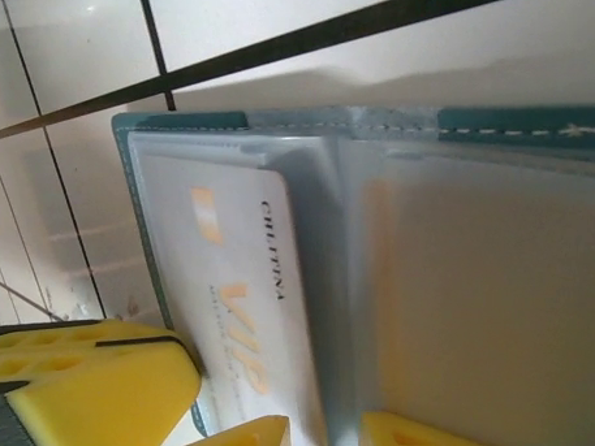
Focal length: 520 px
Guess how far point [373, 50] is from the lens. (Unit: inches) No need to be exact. ~3 inches
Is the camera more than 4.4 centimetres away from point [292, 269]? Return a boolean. true
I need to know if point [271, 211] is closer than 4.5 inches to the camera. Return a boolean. true
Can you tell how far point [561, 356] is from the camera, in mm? ~62 millimetres
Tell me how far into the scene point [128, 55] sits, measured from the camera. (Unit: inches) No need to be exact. ~5 inches
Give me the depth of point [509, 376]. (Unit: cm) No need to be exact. ~7 centimetres
